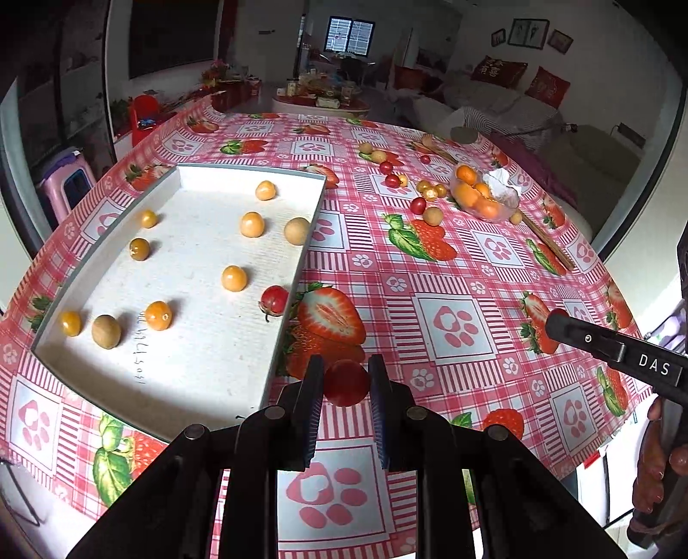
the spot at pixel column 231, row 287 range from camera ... 0.19 m
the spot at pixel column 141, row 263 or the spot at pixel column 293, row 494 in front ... the spot at pixel column 293, row 494
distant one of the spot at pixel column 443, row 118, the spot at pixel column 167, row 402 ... the spot at pixel column 443, row 118
